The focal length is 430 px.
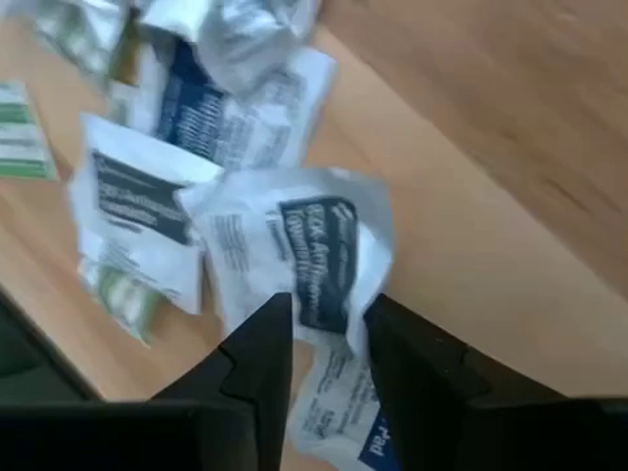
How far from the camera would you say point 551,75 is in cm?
7.6

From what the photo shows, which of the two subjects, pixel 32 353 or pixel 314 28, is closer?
pixel 314 28

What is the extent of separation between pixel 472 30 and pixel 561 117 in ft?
0.073

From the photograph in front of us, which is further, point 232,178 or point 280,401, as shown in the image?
point 232,178

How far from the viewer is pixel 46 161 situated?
0.457 ft

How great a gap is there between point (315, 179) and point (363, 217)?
1.3 cm

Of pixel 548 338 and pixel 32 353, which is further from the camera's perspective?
pixel 32 353

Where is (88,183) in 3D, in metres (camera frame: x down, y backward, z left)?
(-0.016, -0.128, 0.070)

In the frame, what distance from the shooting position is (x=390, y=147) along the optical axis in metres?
0.092

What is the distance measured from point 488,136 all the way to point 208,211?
64mm

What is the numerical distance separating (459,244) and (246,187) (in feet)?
0.161

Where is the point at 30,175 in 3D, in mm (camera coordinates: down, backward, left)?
(-21, -146, 101)

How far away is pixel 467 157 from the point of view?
8.6 cm

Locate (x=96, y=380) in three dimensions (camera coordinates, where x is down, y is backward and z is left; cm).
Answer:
(6.2, -17.6, 9.3)

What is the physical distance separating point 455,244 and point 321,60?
48 millimetres

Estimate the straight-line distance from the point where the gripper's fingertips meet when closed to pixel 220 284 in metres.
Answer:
0.031

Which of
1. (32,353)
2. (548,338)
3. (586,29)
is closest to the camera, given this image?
(586,29)

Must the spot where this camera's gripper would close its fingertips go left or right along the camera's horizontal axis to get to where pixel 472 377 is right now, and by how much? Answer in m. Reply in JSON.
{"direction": "right", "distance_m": 0.018}

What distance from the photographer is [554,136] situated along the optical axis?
0.259 feet

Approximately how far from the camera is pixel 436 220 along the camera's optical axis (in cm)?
9.3

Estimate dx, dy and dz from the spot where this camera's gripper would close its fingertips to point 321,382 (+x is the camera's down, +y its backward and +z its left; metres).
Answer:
(0.021, -0.005, 0.004)

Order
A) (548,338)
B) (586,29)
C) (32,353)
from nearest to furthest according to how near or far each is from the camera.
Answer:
(586,29)
(548,338)
(32,353)

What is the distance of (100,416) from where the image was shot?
0.111ft

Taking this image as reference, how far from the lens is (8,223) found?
163 millimetres

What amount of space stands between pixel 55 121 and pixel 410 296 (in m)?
0.120

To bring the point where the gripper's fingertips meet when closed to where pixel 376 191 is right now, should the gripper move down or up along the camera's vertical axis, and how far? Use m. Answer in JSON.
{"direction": "up", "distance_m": 0.028}

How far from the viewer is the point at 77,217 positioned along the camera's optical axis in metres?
0.137
